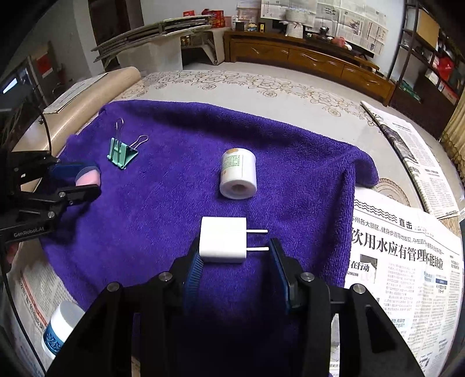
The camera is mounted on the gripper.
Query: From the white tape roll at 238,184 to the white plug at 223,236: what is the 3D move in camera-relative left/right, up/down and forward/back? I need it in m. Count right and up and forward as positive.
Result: (-0.009, -0.033, -0.024)
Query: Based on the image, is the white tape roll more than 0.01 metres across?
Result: Yep
